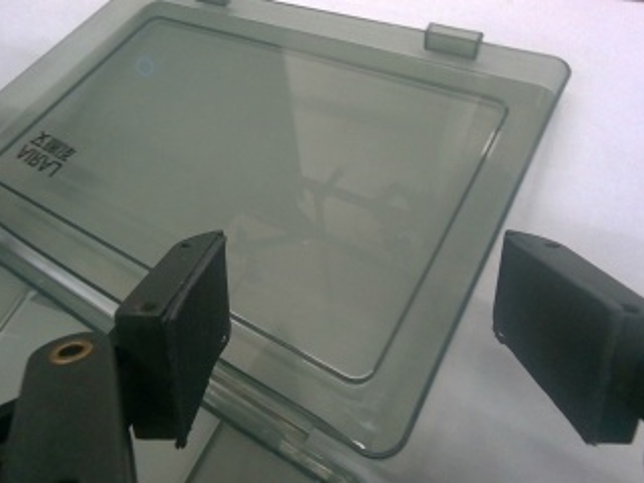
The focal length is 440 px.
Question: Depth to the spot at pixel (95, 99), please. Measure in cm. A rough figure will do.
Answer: ~19cm.

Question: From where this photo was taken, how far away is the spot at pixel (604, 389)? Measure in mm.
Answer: ~67mm.

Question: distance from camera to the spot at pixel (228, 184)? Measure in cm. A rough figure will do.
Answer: ~16cm.

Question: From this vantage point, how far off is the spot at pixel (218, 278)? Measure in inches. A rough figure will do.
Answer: ~3in.

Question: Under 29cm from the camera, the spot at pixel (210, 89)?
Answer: Yes.

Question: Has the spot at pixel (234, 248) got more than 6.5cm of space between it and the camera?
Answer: Yes.

